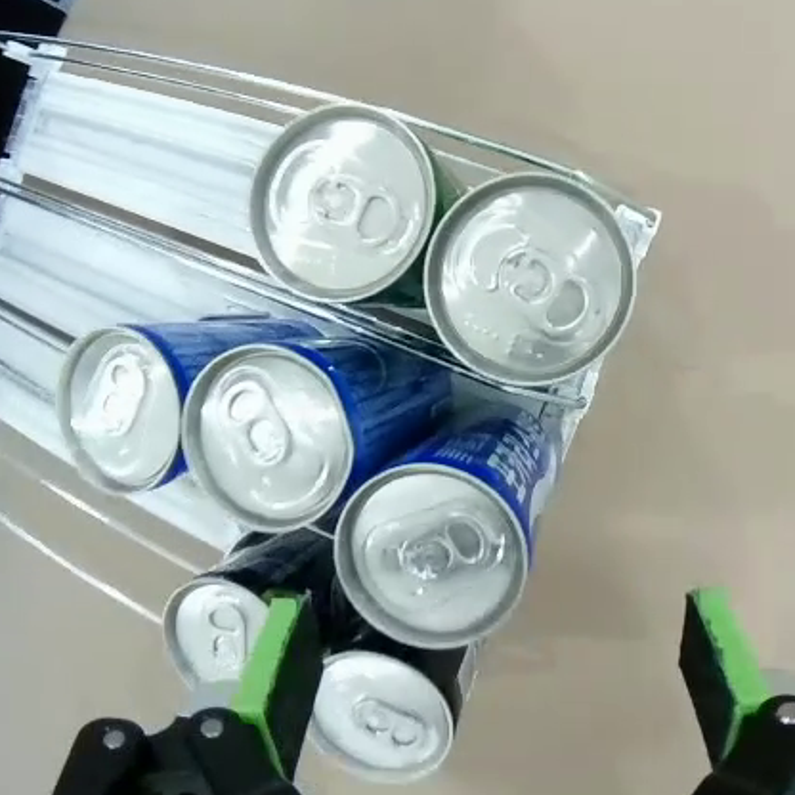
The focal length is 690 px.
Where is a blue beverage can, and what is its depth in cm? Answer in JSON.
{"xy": [432, 541], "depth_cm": 17.6}
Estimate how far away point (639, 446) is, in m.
0.309
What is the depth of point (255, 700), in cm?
10.3
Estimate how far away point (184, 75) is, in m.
0.314
